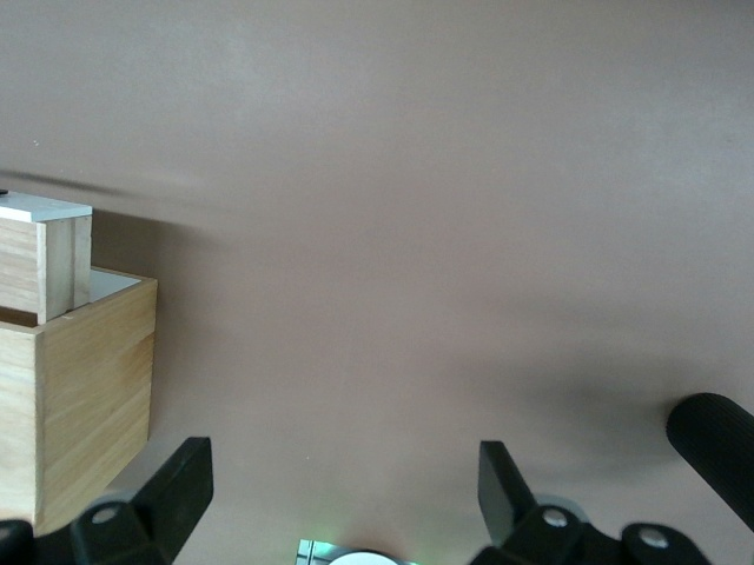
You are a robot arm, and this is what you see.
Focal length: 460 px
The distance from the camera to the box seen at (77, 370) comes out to 47 centimetres.
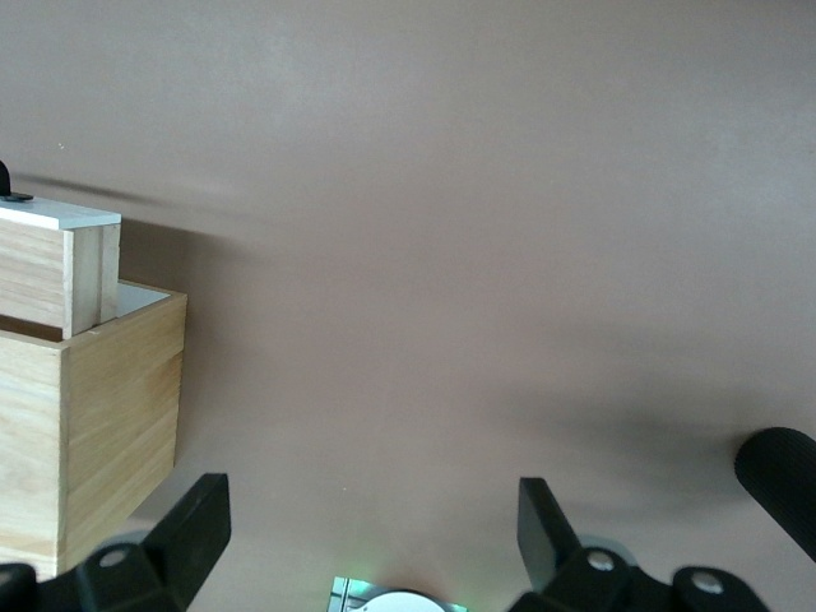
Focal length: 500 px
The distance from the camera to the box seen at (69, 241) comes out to 41 centimetres.
